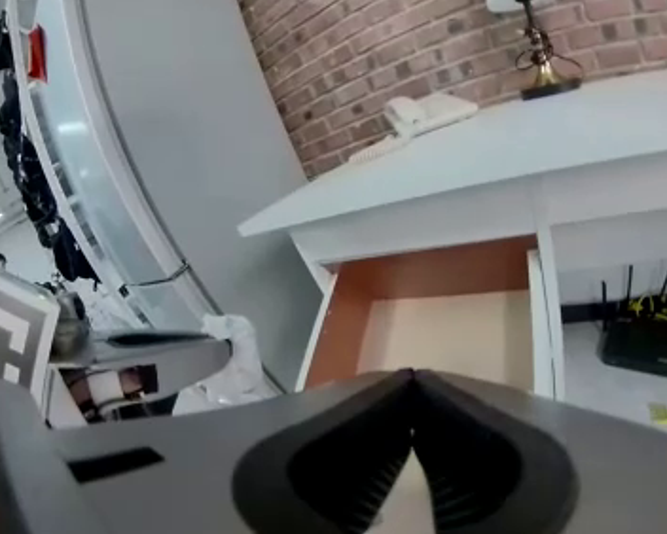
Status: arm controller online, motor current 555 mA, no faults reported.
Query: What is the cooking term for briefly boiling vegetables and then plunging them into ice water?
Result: Blanching
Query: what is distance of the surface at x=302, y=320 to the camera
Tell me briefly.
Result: Depth: 0.910 metres.
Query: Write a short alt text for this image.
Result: Gripper facing an open desk drawer
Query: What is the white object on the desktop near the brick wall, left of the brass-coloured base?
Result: It is a white corded telephone.
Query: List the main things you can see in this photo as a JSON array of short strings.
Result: ["white desk", "open drawer", "white telephone", "brick-patterned wall", "lamp base", "black device with antennas", "white plastic bag", "black gripper"]
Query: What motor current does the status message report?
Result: 555 mA
